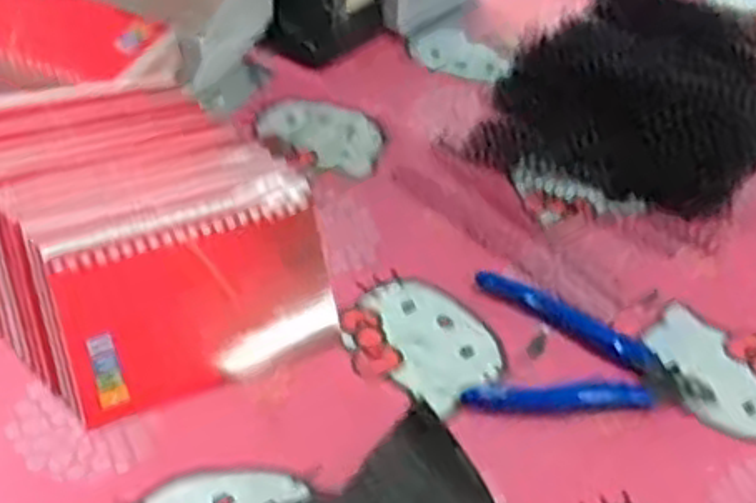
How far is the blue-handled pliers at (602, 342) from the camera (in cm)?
48.1
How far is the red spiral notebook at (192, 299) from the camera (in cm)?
45.7
